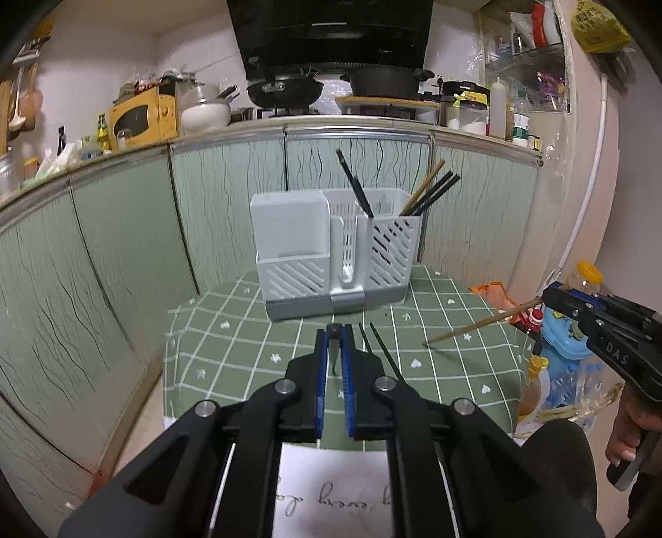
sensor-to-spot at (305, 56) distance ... 887 millimeters
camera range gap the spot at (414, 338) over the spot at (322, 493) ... 184 millimeters
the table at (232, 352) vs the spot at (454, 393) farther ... The table at (232, 352)
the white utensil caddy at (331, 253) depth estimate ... 363 millimeters
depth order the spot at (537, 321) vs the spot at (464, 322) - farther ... The spot at (537, 321)
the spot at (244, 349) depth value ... 342 millimeters
